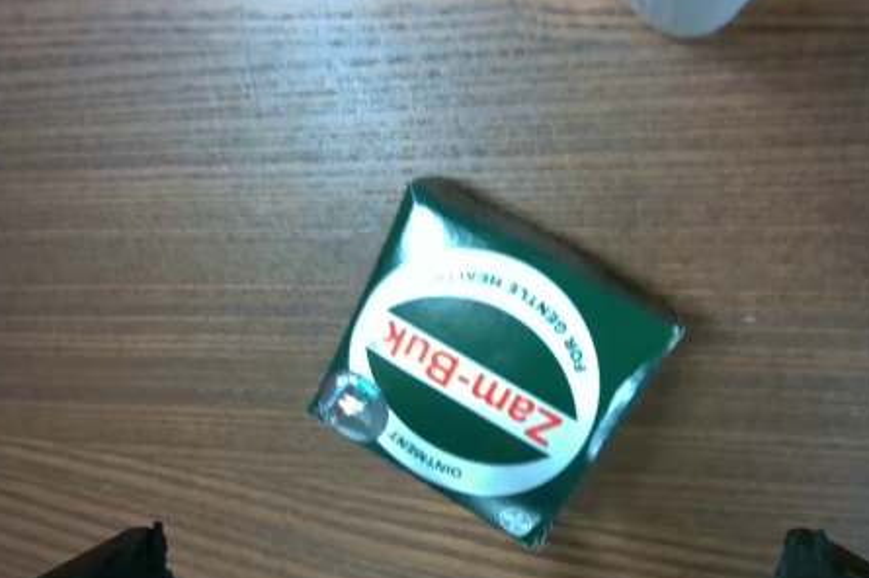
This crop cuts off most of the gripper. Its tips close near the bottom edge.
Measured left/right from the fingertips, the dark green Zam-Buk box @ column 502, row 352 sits 0.6cm right.
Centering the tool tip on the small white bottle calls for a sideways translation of 4.5cm right.
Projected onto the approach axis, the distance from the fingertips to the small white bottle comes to 7.7cm.
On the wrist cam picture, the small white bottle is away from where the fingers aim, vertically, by 7.5cm up.
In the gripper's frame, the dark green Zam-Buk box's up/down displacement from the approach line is 1.1cm up.
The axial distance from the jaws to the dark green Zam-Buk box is 4.7cm.
